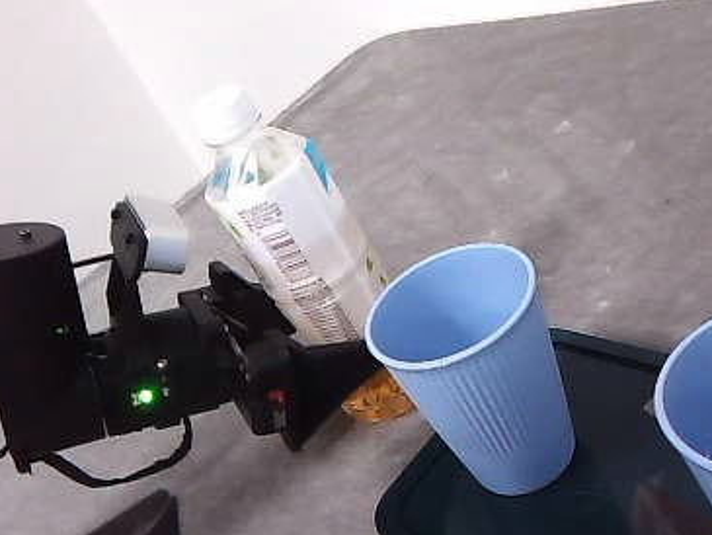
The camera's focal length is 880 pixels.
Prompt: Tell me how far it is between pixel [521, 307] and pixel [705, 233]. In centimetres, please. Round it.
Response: 20cm

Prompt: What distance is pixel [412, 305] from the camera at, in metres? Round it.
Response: 0.41m

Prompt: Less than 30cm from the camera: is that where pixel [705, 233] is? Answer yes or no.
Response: No

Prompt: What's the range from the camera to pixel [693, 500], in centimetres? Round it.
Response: 37cm

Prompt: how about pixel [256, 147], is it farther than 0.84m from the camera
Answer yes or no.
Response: No

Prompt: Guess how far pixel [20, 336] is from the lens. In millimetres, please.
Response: 401mm

